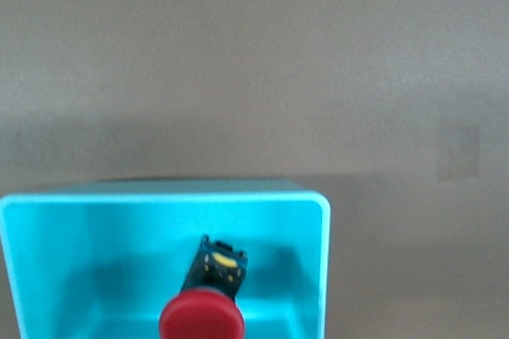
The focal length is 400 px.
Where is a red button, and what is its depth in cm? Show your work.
Position in the image: (201, 322)
Opposite edges: (160, 327), (244, 327)
Size in the image = 244 - 160 = 84 px
Real size ≈ 3.7 cm
Depth = focal length · real size / size in the image = 400 · 3.7 / 84 = 17.6 cm
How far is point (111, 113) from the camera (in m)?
0.224
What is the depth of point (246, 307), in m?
0.256
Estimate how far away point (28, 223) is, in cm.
18.4
